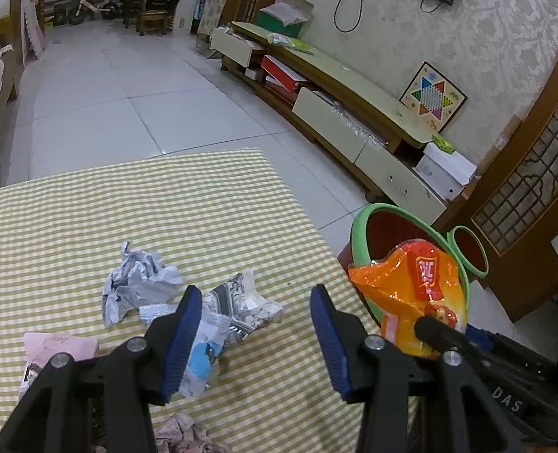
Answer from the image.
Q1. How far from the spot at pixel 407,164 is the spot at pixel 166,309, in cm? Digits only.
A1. 116.4

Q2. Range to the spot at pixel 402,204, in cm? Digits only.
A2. 114.0

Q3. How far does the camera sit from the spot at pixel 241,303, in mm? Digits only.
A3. 236

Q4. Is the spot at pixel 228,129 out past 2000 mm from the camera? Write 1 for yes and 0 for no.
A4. 0

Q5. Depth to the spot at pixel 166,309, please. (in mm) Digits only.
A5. 186

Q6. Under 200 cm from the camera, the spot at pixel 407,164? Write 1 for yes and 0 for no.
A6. 1

